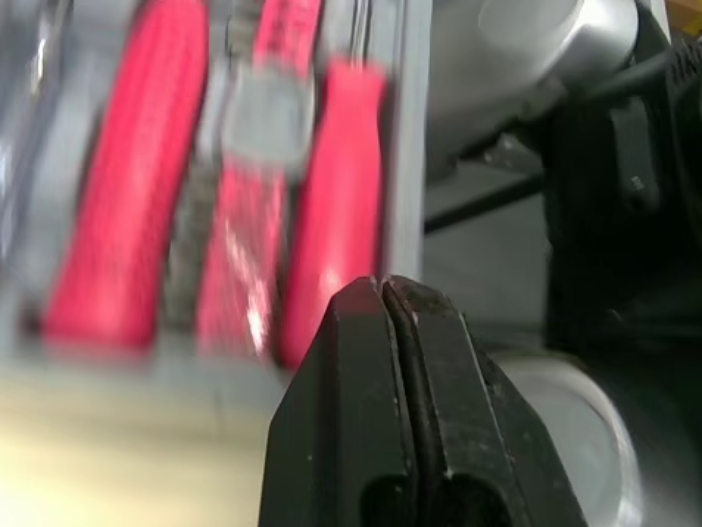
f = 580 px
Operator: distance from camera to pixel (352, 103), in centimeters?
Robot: 14.4 centimeters
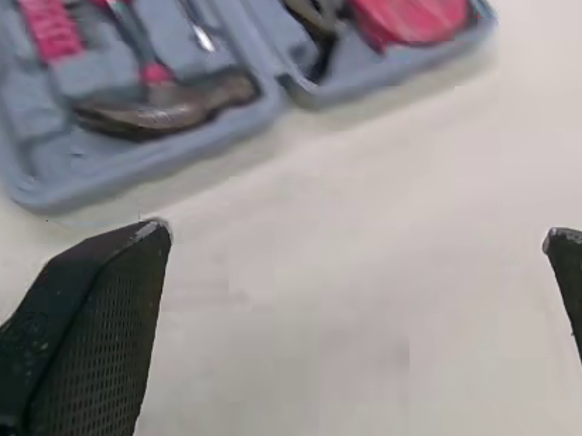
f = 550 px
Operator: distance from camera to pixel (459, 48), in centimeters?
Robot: 27.4 centimeters
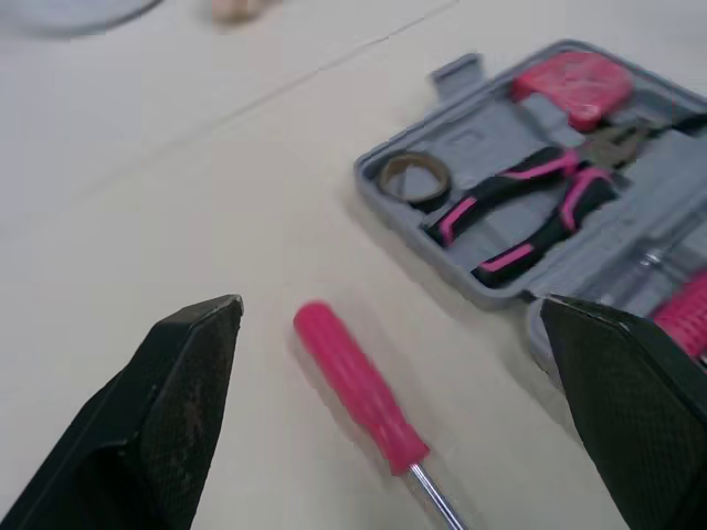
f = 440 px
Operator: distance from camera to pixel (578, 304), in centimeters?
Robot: 8.9 centimeters
